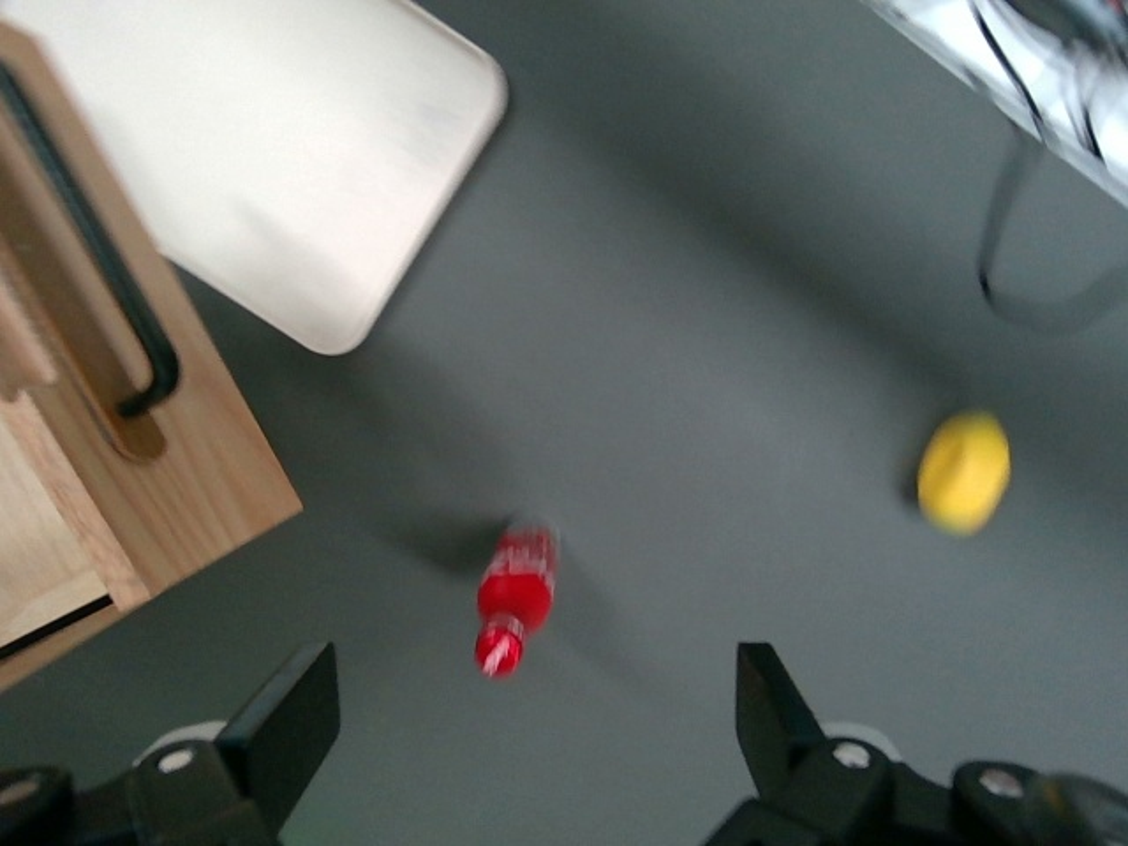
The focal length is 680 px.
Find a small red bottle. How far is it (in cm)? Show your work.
Location: (519, 582)
Endpoints: (478, 594), (551, 605)
Apparent size = √((551 - 478)² + (605 - 594)²) = 74 px
Actual size ≈ 5.1 cm
Depth = focal length × actual size / apparent size = 680 × 5.1 / 74 = 46.9 cm
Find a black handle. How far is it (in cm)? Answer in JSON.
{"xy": [134, 307], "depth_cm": 24.0}
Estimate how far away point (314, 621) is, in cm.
60.7
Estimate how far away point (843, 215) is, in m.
0.537
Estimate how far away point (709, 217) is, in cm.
54.1
